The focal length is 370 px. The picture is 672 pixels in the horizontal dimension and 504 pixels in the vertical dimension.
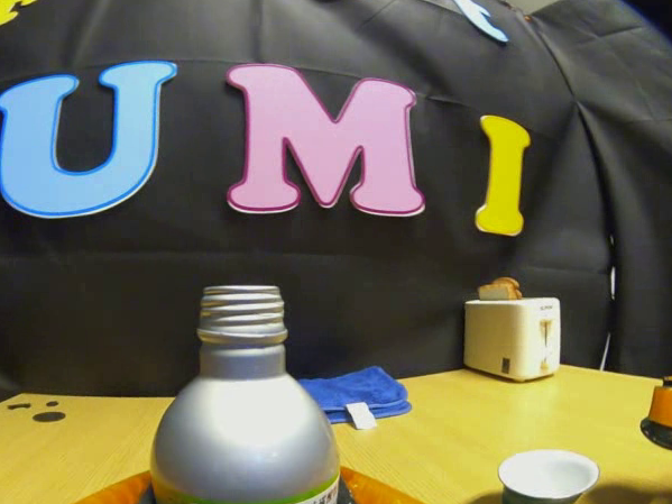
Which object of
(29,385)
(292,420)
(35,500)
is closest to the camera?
(292,420)

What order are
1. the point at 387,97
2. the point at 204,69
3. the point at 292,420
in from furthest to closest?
the point at 387,97, the point at 204,69, the point at 292,420

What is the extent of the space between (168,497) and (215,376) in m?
0.047

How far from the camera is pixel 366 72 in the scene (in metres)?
0.634

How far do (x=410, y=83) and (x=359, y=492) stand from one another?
2.493 feet

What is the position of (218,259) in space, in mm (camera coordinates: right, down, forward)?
(-176, 11, 528)

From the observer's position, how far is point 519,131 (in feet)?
2.458

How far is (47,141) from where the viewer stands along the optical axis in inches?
17.44

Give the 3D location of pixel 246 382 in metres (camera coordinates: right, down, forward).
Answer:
(-0.025, 0.042, 0.094)

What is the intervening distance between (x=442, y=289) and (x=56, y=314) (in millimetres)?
677

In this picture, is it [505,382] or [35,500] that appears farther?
[505,382]

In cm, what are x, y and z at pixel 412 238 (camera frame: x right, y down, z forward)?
(13.8, -3.0, 64.4)

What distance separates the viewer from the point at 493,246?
70.6 cm

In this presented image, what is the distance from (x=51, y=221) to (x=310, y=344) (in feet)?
1.596

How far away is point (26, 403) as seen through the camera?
0.376 metres

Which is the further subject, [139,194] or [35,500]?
[139,194]

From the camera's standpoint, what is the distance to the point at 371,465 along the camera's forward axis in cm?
29.4

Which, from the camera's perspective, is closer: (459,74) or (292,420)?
(292,420)

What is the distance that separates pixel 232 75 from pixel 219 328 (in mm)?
612

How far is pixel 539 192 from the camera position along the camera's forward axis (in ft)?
2.480

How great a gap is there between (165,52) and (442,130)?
548 millimetres

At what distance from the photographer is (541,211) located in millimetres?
754

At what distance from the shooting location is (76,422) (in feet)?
1.119
